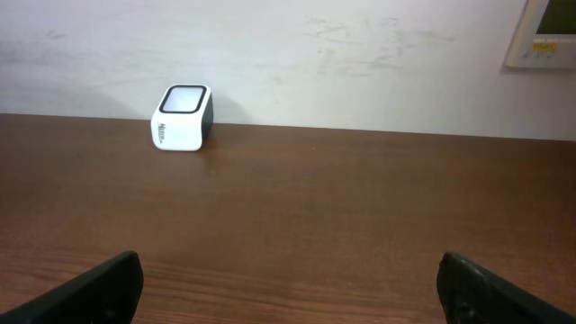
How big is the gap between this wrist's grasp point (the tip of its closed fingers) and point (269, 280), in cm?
21.6

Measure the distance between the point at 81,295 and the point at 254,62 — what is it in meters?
0.56

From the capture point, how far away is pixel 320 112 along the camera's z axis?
2.019 ft

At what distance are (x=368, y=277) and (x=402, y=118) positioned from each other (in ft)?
1.31

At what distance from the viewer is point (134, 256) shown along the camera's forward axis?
93 millimetres

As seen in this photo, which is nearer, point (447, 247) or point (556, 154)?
point (447, 247)

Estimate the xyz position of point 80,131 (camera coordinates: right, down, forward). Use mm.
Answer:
(-427, -61, 604)

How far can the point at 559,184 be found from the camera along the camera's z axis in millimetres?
454

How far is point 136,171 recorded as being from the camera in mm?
469

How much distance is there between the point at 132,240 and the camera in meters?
0.34

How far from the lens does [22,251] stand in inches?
12.63

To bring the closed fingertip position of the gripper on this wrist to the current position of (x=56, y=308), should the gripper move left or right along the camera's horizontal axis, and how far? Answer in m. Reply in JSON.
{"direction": "left", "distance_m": 0.049}

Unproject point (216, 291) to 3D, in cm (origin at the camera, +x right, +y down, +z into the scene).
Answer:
(-6.7, 12.6, 28.1)

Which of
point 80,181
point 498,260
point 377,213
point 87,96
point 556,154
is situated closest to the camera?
point 498,260

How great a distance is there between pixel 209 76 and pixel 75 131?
0.30m

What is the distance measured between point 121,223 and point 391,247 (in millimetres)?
328

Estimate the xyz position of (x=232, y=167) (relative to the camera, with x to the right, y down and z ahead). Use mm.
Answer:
(-87, 11, 484)

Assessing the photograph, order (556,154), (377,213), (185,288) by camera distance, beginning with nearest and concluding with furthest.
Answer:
(185,288), (377,213), (556,154)

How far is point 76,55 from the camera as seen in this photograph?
608 mm

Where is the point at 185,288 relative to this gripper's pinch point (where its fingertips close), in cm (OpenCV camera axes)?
(-9.7, 9.0, 18.9)

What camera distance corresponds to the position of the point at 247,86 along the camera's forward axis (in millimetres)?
605

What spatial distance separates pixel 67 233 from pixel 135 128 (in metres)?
0.32

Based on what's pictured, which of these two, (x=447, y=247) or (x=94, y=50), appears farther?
(x=94, y=50)

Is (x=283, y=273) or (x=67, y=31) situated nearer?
(x=283, y=273)

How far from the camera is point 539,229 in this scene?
1.190 ft

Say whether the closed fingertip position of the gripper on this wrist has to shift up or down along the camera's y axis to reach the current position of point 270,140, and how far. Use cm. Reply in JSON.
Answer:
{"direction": "up", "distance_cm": 7.4}

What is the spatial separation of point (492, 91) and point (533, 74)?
6.7 cm
